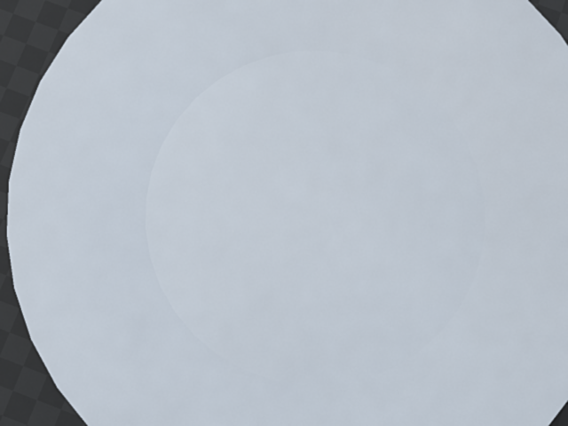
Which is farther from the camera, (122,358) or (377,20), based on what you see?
(377,20)

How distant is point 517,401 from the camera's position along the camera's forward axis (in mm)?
349

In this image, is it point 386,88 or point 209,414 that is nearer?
point 209,414

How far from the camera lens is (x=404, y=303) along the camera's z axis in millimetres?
367

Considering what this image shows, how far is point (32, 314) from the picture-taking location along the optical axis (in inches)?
13.79

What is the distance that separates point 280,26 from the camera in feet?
1.25

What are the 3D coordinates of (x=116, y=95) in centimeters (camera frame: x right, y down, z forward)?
(-6.0, -4.2, 37.1)

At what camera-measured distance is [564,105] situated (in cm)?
36.7

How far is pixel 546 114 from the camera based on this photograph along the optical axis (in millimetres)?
369

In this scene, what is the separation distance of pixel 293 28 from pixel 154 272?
103mm

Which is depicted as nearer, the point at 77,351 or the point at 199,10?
the point at 77,351

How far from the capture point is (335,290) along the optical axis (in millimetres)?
367

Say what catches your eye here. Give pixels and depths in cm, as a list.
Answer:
- plate [299, 214]: 37.2 cm

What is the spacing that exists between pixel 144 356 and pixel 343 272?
7.6 cm

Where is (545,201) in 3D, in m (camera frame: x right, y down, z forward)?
(0.093, -0.004, 0.366)

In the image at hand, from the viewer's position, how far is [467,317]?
1.195 ft

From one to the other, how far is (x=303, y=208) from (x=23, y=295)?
0.10m

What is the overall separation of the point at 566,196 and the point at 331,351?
0.10 m
